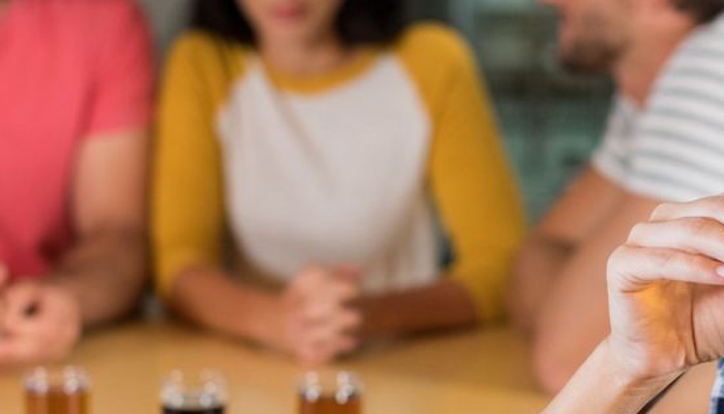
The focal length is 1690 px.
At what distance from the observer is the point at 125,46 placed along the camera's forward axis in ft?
9.36

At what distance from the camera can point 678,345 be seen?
126 cm

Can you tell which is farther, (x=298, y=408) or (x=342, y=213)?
(x=342, y=213)

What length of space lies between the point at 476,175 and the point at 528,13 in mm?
1047

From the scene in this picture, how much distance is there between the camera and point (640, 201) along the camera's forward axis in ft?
7.02

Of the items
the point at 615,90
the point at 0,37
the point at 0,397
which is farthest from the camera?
the point at 615,90

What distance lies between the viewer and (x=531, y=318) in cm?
250

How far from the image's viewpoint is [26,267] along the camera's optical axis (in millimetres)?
2897

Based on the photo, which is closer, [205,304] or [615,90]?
[205,304]

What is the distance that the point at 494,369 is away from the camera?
2314 millimetres

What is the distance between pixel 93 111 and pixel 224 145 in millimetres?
224

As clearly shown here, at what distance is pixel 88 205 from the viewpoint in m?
2.83

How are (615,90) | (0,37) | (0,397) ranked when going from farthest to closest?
(615,90) → (0,37) → (0,397)

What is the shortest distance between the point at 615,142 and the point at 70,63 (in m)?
0.91

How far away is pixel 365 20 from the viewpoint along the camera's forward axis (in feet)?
9.39

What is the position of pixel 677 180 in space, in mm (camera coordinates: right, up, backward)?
(399, 33, -2130)

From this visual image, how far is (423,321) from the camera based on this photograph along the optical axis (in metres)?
2.50

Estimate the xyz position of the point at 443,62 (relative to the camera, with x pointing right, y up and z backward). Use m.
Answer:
(0.14, 0.25, -2.86)

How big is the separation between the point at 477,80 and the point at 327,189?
12.5 inches

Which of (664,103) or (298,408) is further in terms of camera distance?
(664,103)

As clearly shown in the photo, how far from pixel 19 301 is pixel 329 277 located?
429 millimetres

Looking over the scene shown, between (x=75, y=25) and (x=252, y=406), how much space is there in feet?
3.15

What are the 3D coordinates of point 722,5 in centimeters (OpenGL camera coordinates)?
(52, 29, -243)
